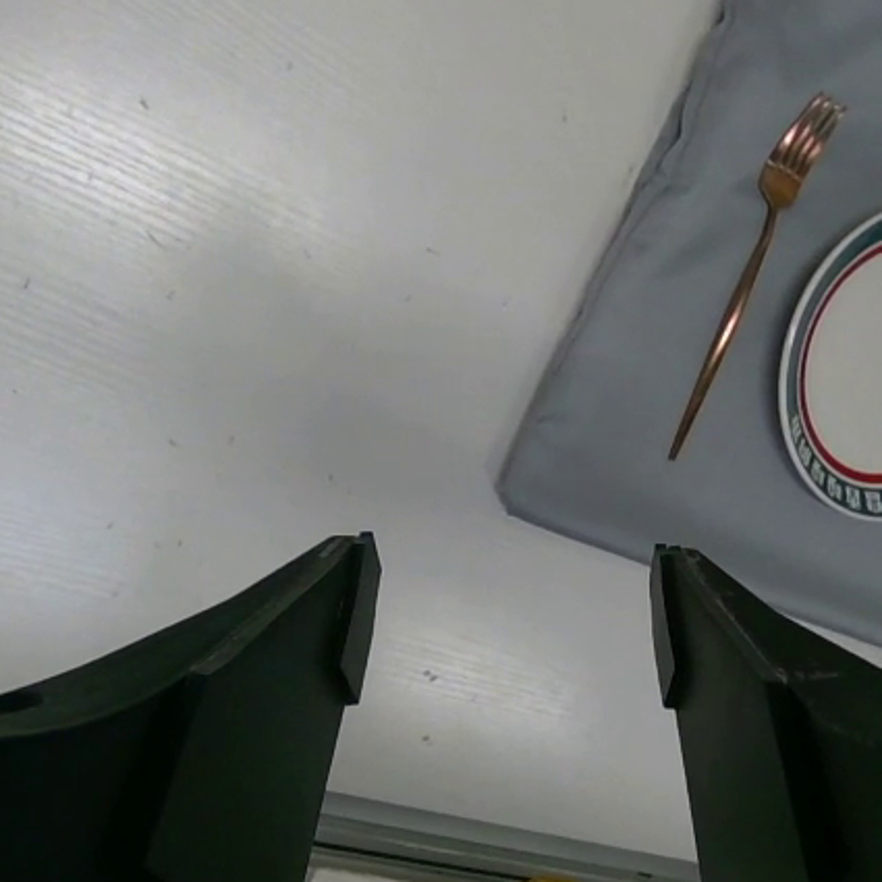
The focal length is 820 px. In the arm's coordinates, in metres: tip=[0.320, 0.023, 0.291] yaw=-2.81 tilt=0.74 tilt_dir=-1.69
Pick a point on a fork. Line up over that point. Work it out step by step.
Fork: at (793, 158)
Going straight down, the gripper lands at: (324, 379)
Gap right in the picture: about 0.261 m
Gap up in the picture: about 0.115 m
Picture right, in the arm's axes = (cos(yaw), sin(yaw)) = (cos(-2.81), sin(-2.81)) = (-0.946, -0.326)
Picture up, in the arm's axes = (-sin(yaw), cos(yaw)) = (0.326, -0.946)
Move = gap right * picture right + gap up * picture up = 0.261 * (-0.946, -0.326) + 0.115 * (0.326, -0.946) = (-0.209, -0.194) m
Target = tip + move = (0.320, 0.023) + (-0.209, -0.194) = (0.111, -0.171) m
Length of the move = sqrt((-0.209)^2 + (-0.194)^2) = 0.285 m
Lined up already (within 0.02 m)? 0.285 >= 0.02, so no
